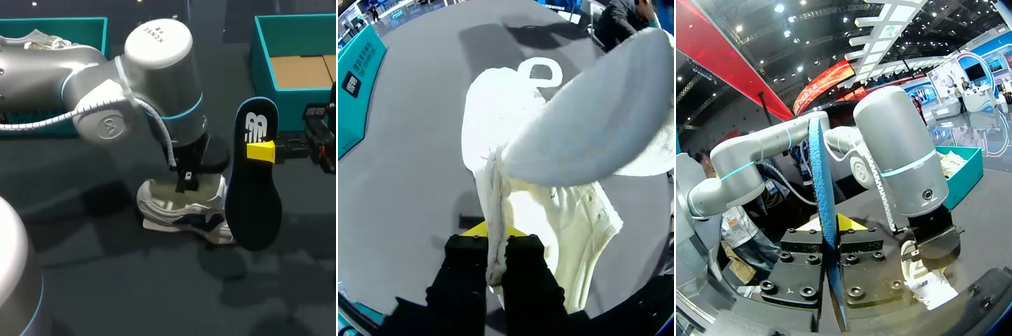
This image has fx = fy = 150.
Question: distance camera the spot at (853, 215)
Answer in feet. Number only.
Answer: 2.6

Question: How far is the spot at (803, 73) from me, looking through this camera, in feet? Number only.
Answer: 18.5

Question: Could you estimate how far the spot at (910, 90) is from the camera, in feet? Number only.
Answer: 20.2

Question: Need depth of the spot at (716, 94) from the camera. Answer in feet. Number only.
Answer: 12.7

